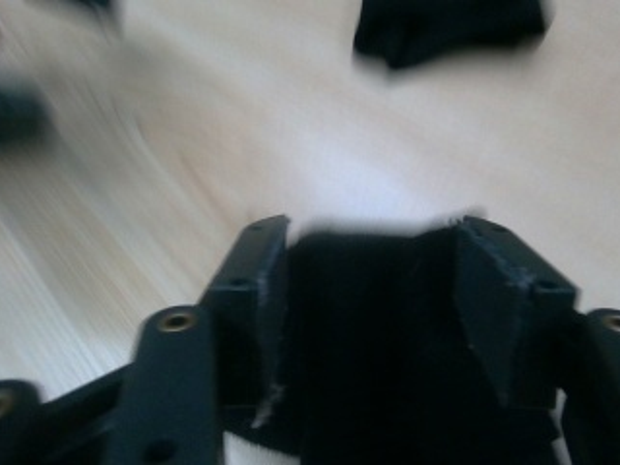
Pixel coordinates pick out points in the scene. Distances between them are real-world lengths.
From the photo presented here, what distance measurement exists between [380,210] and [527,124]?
7.9 cm

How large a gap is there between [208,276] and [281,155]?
0.202ft

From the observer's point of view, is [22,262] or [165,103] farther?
[165,103]

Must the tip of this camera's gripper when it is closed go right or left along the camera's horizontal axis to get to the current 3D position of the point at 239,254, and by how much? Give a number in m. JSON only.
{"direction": "left", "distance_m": 0.029}

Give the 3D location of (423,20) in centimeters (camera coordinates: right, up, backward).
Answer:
(5.5, 10.2, -19.8)

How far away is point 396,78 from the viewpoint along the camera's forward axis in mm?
202

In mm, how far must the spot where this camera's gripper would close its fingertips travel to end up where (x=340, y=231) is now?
48

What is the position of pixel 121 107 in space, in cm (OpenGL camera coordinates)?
(-9.3, 6.2, -21.1)

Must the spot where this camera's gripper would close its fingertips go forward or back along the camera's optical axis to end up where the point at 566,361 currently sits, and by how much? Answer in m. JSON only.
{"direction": "back", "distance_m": 0.043}

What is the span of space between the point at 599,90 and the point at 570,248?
0.090 meters

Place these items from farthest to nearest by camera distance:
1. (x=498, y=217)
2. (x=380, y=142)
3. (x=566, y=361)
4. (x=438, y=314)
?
(x=380, y=142) > (x=498, y=217) > (x=438, y=314) > (x=566, y=361)

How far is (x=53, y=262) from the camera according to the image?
6.58 inches

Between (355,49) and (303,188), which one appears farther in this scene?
(355,49)

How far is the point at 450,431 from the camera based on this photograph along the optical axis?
0.319 ft

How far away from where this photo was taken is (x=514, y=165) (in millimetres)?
168

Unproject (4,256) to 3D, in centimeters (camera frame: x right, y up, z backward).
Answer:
(-12.0, -1.0, -17.1)

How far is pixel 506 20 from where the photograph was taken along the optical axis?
18.9cm

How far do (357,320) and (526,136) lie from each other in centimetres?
11.5

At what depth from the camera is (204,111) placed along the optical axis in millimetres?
204

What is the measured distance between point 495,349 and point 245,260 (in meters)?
0.052

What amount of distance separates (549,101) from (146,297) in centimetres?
18.8

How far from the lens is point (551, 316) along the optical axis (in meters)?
0.069

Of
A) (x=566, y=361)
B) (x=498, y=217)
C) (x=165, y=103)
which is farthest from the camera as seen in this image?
(x=165, y=103)

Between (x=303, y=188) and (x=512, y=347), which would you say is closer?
(x=512, y=347)

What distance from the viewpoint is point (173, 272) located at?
6.24 inches

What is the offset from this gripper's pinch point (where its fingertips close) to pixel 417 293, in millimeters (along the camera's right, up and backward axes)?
(19, -12, -16)

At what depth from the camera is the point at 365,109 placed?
0.635 ft
